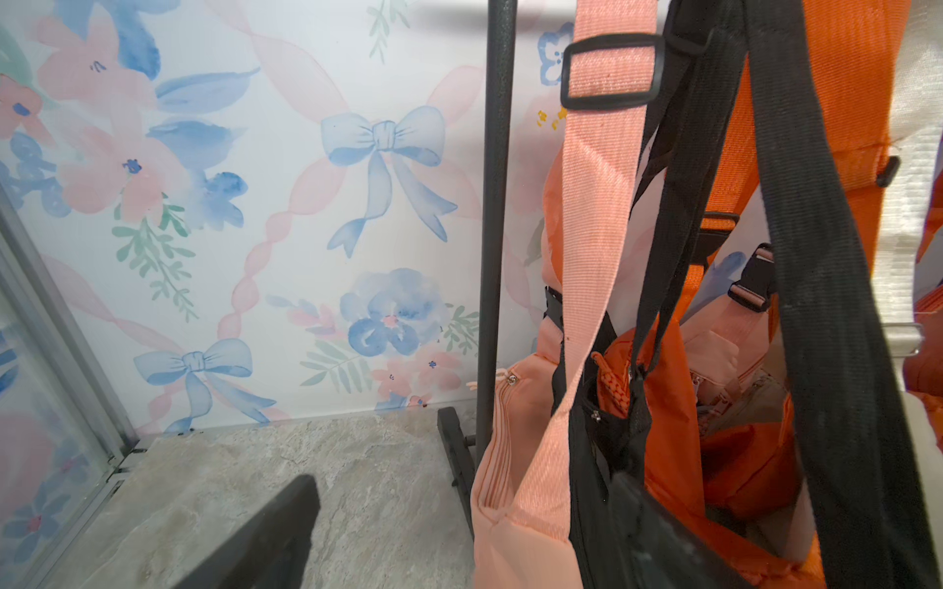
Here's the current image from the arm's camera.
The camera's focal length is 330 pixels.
Centering the tool tip on the black plastic buckle seen at (624,40) calls for a sideways translation of 0.07 meters to the right.
For the tool tip to get to the black post seen at (502,45), move it 0.02 meters to the right, 0.12 meters up and 0.15 meters forward.
Compared with the fingertips, the strap seen at (856,448) sits off to the side by 0.15 meters to the right.
Along the gripper's pointing direction, the black plastic buckle seen at (624,40) lies ahead of the fingertips by 0.12 meters.
Relative to the camera, the strap seen at (856,448) sits at a depth of 0.12 meters.
From the hand camera's perspective, the black plastic buckle seen at (624,40) is offset from the gripper centerline by 0.12 meters up.
